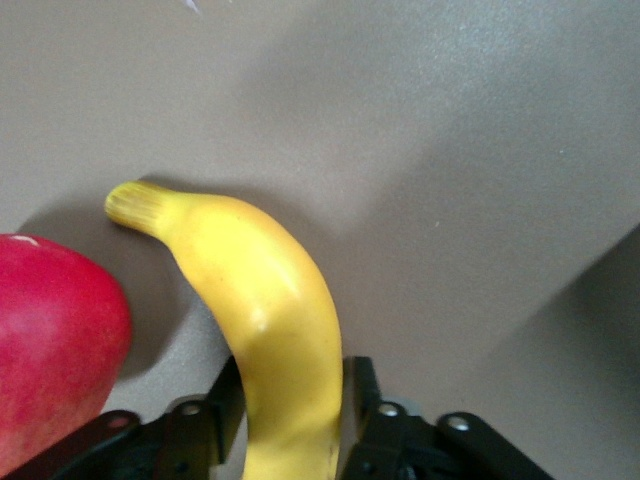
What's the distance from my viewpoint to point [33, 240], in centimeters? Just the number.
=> 12.4
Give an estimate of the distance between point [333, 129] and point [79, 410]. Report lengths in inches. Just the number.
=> 4.9
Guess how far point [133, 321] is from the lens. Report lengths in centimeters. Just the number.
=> 15.8
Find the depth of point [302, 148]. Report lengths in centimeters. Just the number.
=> 14.8
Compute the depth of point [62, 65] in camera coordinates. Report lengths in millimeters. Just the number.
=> 145
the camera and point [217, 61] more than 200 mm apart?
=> no
